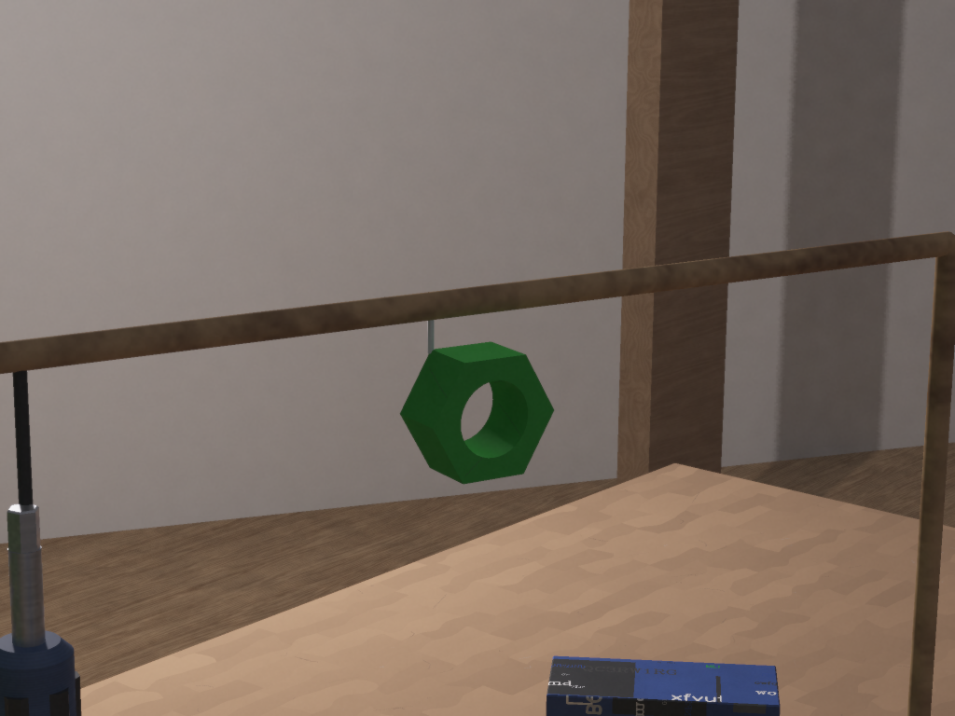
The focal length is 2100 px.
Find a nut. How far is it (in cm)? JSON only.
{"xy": [505, 421], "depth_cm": 55.3}
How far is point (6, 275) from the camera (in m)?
3.47
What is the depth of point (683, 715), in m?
1.17
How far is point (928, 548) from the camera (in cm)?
65.2
